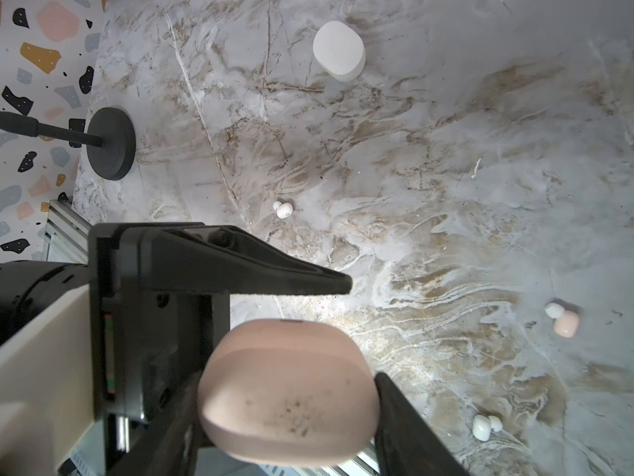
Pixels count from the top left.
- Is the camera more than 20 inches away from the point at 309,116?
- No
- Is the camera more than 4 inches away from the pink charging case at 285,358?
- No
- Is the camera more than 20 inches away from the desk at 449,165?
- No
